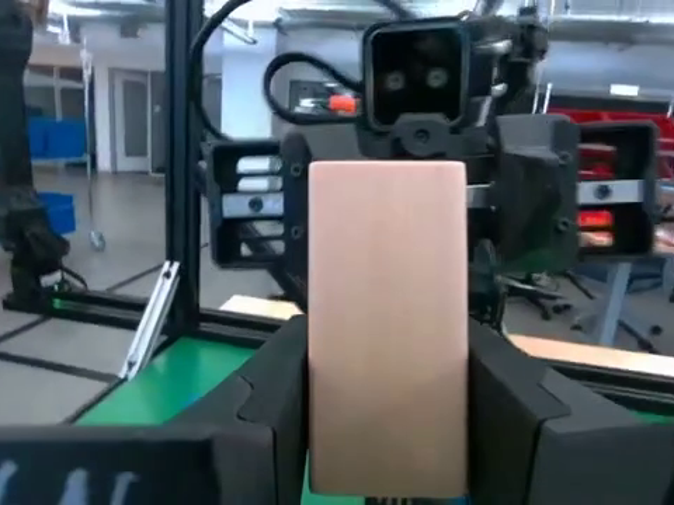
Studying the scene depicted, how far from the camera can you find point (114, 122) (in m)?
4.439

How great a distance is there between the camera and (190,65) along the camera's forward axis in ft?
1.493

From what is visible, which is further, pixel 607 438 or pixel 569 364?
pixel 569 364

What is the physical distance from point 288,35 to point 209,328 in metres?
4.383

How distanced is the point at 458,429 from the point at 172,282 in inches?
20.33

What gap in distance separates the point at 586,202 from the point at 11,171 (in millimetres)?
647

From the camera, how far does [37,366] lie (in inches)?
79.95

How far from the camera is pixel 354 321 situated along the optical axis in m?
0.082

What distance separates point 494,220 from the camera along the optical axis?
0.557ft

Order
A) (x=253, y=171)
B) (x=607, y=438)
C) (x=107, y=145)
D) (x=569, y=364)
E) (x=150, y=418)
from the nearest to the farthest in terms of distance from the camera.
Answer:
(x=607, y=438), (x=253, y=171), (x=150, y=418), (x=569, y=364), (x=107, y=145)

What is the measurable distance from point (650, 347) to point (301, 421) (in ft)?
10.032

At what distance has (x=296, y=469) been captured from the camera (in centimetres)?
8.0

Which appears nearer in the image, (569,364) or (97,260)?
(569,364)

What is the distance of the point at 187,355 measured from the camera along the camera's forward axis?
53.1cm

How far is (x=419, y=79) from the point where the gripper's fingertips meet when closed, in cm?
13.5

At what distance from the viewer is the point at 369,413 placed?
81 millimetres

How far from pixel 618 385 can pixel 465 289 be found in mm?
549

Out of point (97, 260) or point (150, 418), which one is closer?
point (150, 418)

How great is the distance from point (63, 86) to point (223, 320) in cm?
404.0

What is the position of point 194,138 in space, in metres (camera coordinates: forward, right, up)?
(0.513, -0.163, 0.130)

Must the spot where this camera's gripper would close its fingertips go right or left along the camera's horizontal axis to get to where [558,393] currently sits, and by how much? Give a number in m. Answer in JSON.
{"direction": "right", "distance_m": 0.025}

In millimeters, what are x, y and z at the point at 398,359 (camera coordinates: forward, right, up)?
(81, 11, -19)

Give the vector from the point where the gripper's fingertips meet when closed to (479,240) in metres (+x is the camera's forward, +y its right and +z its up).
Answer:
(0.064, 0.046, 0.023)

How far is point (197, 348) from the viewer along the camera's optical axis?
1.811ft

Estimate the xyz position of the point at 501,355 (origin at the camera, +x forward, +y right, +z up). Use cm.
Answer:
(8.1, 2.9, -1.8)

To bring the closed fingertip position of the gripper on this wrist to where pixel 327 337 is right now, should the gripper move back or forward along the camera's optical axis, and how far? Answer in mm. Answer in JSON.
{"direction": "back", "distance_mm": 28}

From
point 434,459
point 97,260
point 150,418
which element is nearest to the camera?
point 434,459
